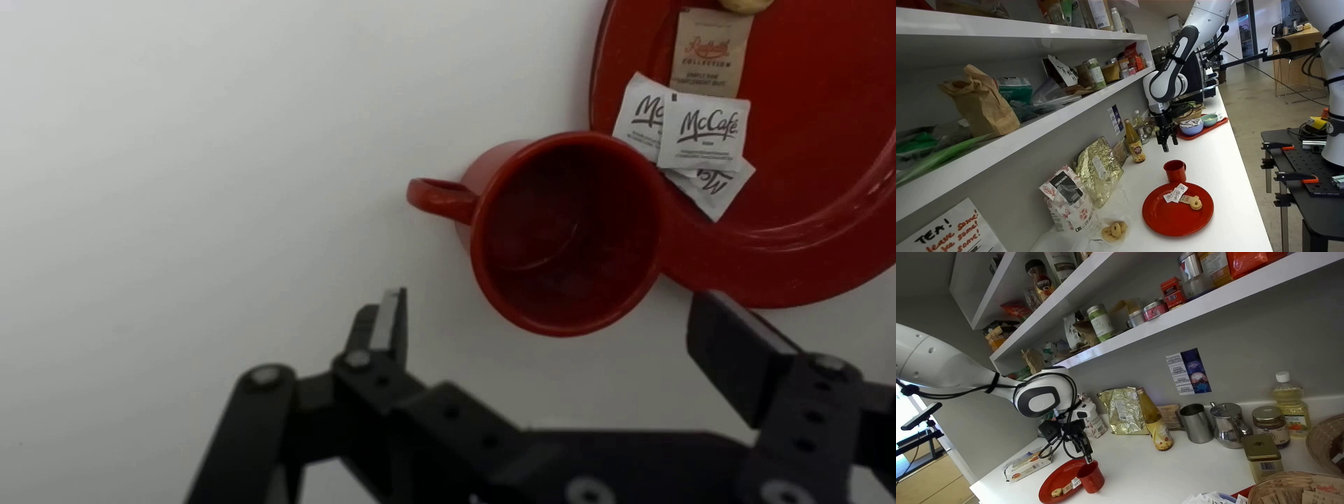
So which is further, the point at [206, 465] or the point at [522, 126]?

The point at [522, 126].

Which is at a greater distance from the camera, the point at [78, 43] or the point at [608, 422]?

The point at [608, 422].

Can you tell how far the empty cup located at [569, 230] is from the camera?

~0.291 metres.

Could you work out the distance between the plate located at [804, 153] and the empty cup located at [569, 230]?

~0.155 metres.

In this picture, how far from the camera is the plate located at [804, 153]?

~0.311 metres.

